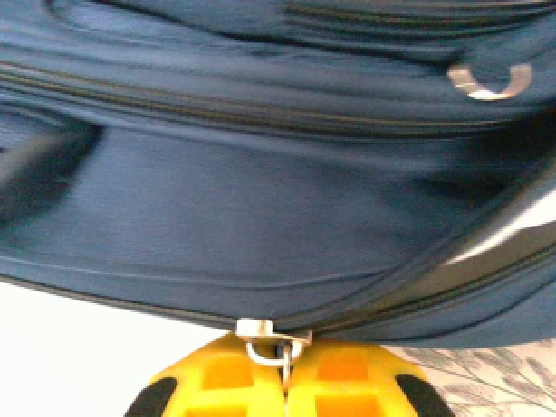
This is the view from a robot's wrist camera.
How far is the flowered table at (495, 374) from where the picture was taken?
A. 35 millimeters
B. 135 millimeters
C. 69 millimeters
B.
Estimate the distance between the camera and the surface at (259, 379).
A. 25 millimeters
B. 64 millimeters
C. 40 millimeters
B.
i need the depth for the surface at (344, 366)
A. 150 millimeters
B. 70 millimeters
B.
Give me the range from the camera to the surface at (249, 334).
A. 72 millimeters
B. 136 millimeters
A.
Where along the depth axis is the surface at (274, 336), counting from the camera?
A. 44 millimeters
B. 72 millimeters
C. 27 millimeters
B.
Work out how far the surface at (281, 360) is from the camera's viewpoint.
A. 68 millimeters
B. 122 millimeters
A.
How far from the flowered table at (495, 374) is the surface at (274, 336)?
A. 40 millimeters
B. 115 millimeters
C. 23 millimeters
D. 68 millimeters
B.
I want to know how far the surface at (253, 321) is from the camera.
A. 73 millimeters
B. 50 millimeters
A.
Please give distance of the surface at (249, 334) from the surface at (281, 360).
9 millimeters
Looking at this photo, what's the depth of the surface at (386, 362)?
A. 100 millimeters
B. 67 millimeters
B.
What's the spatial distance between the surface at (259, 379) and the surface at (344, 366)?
18 millimeters
